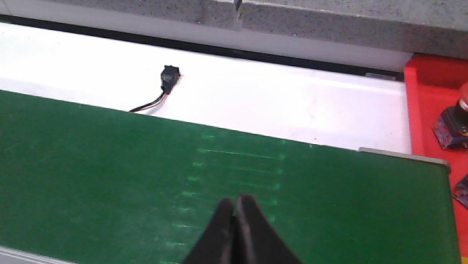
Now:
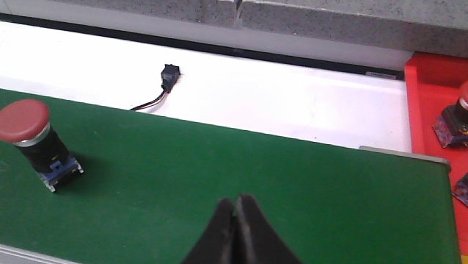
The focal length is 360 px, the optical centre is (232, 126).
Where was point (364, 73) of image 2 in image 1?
[364, 75]
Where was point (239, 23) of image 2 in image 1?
[239, 25]
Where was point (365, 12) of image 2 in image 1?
[365, 14]
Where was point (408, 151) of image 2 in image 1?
[408, 152]
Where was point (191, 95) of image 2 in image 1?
[190, 97]
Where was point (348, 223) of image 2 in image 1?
[347, 224]
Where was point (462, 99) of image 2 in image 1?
[462, 100]
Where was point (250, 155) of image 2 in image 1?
[248, 155]
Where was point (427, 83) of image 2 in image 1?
[426, 84]
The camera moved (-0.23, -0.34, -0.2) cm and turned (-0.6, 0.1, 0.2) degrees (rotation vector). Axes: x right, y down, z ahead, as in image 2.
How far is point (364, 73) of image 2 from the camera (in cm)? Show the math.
Same point in image 1: (364, 75)
Lens distortion: small
Without the rotation = (364, 75) rotated by (0.6, -0.1, -0.2) degrees = (363, 71)
Disparity in y = 71 - 73 = -2 px, too small to triangulate
Estimated depth ≈ 48.1 cm
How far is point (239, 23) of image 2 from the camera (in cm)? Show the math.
Same point in image 1: (239, 25)
Lens distortion: small
Without the rotation = (239, 25) rotated by (0.6, -0.1, -0.2) degrees = (238, 21)
Disparity in y = 21 - 23 = -2 px, too small to triangulate
Estimated depth ≈ 45.5 cm
